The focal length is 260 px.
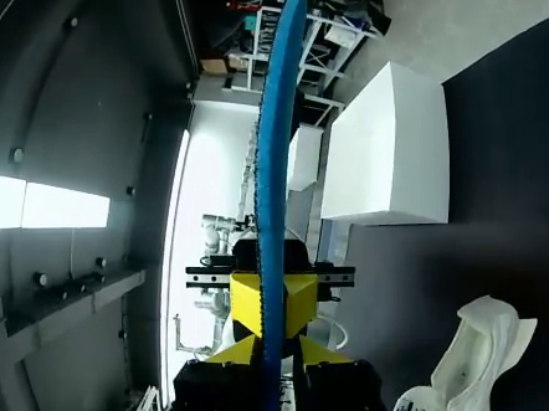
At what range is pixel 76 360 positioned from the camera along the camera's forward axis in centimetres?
243.0

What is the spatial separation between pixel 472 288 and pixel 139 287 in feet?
17.159

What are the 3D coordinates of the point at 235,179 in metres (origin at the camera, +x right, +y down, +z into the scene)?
(-0.694, -0.473, 4.617)

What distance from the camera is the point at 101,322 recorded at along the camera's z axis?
3.352 m

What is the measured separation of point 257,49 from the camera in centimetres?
335.4

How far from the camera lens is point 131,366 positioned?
13.622 feet

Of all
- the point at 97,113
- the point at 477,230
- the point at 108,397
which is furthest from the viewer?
the point at 108,397

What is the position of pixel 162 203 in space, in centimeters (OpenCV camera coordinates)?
(-208.2, -9.1, 454.5)

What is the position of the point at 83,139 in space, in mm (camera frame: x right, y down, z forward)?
(-2437, -944, 2643)

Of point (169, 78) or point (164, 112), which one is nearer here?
point (169, 78)

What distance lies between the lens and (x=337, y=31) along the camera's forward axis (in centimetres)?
272.5

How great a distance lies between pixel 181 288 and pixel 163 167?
2.312 meters

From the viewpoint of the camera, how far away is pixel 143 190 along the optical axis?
14.813 feet

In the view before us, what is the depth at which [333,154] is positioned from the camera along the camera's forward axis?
73.4cm

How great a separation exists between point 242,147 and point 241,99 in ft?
3.247

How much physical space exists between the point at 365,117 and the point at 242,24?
3.189 m

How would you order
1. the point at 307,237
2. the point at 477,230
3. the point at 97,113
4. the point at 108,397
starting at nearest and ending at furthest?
the point at 477,230 < the point at 307,237 < the point at 97,113 < the point at 108,397

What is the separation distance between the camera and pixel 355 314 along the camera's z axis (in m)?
0.706

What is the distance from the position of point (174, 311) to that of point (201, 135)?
3379mm

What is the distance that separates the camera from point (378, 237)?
0.671 m

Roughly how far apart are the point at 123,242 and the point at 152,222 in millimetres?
671

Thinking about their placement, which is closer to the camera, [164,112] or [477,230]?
[477,230]

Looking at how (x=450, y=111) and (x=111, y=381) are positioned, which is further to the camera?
(x=111, y=381)
